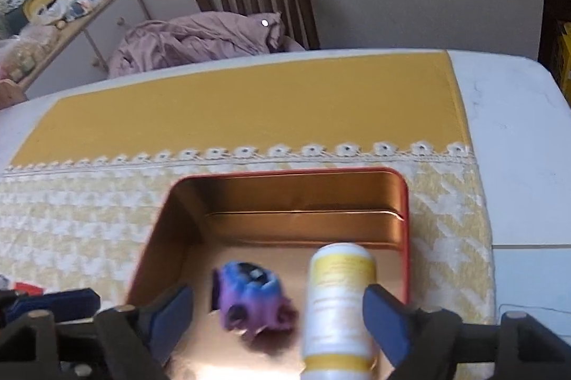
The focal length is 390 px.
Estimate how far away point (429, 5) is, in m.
0.999
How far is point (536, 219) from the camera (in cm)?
27.1
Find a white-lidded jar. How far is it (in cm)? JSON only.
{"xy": [339, 350], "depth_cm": 20.4}
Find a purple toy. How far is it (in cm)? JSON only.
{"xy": [248, 295], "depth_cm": 23.3}
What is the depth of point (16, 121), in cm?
68.0
